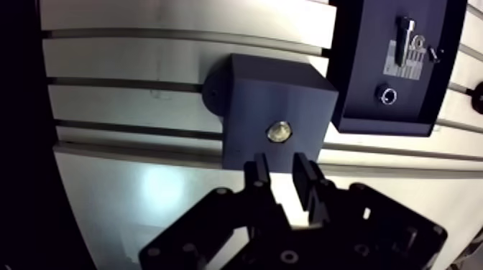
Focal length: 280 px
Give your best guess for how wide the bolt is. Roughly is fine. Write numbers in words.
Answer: two centimetres
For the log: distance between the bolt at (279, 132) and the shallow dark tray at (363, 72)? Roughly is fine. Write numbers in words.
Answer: twelve centimetres
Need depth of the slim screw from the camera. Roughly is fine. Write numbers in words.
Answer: twenty-one centimetres
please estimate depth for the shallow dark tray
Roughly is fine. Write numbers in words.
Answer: twenty-four centimetres
